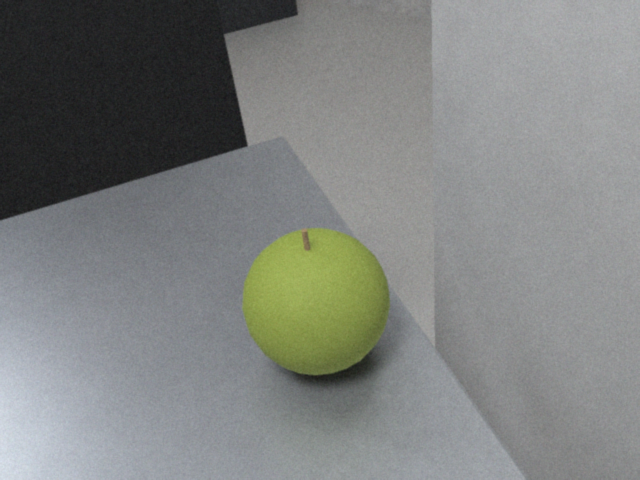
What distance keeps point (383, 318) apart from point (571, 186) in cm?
16.6

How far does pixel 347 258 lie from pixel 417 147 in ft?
5.680

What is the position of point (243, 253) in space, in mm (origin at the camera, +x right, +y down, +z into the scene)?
(-43, 8, 376)

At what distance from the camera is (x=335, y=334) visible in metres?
0.268

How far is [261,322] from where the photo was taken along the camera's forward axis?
0.274 m

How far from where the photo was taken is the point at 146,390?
0.308 meters

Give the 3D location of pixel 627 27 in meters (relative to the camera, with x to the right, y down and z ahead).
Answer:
(0.140, -0.097, 0.303)

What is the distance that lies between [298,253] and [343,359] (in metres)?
0.048

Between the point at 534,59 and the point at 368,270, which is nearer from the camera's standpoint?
the point at 368,270

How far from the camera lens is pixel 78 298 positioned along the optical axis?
1.190ft

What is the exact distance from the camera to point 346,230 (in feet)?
1.250

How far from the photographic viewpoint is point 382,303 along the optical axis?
281 millimetres

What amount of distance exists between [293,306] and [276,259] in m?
0.023

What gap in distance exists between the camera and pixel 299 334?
0.876 ft

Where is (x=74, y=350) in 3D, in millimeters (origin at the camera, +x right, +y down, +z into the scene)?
(-123, 55, 333)

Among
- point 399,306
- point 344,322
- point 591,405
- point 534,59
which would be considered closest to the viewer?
point 344,322

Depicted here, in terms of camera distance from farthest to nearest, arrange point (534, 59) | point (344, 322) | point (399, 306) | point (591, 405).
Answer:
point (591, 405)
point (534, 59)
point (399, 306)
point (344, 322)

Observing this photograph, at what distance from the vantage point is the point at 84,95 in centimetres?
61.2

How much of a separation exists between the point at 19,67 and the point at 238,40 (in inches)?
89.25

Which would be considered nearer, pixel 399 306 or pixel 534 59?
pixel 399 306

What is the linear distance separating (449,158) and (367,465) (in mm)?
310

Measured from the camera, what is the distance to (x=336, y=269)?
0.271 meters
